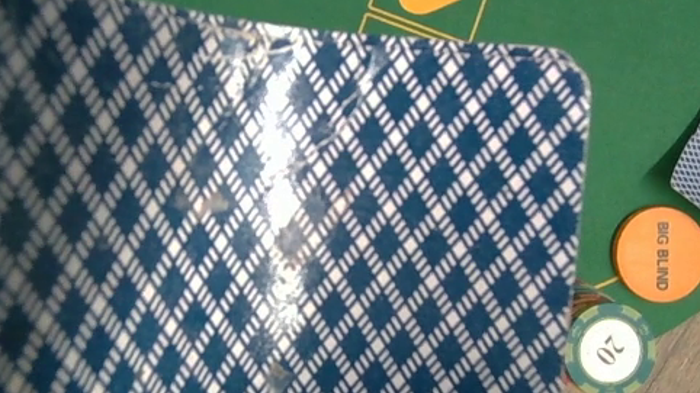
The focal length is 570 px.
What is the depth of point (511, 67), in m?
0.05
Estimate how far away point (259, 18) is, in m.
0.28
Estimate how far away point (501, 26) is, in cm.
29.0
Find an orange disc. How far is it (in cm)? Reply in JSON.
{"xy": [661, 247], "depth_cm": 28.7}
